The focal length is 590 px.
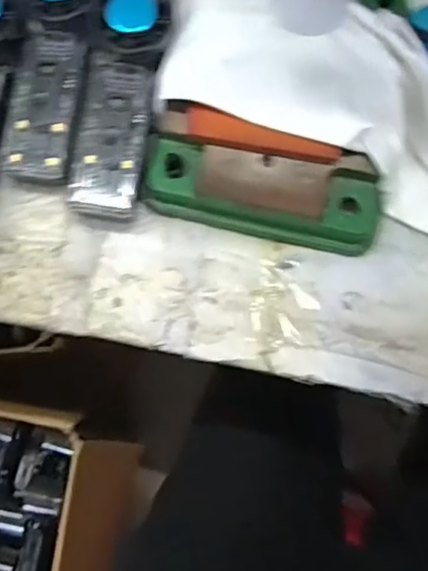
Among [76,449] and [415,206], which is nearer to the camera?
[415,206]

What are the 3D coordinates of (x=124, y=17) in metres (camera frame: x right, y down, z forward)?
(-0.060, -0.179, 0.370)

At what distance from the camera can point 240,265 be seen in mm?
390

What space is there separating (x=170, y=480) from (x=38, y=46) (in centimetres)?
35.1

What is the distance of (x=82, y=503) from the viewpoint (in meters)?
0.640

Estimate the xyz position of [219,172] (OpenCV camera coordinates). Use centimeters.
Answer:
(0.3, -7.4, 37.3)

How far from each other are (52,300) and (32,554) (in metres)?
0.564

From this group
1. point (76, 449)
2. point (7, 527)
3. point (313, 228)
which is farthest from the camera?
point (7, 527)

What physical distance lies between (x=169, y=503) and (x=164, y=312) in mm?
186

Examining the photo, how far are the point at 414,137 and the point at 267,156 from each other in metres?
0.103

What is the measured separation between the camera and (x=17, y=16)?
0.381 m

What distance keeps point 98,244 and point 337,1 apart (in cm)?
21.2

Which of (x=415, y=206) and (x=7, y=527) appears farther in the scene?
(x=7, y=527)

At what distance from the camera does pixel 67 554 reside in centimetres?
62.1

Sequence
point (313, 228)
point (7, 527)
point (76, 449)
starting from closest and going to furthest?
point (313, 228) < point (76, 449) < point (7, 527)

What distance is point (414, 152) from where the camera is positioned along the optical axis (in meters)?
0.388

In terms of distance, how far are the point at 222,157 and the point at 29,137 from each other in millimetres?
131

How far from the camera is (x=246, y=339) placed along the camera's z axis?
37.7 cm

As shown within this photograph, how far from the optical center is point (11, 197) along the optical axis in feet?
1.310

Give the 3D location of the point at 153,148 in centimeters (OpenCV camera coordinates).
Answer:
(-4.1, -9.2, 38.1)

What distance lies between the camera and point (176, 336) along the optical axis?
0.383 meters

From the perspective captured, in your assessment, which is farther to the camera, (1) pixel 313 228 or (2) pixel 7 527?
(2) pixel 7 527

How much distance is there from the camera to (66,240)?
39.3cm
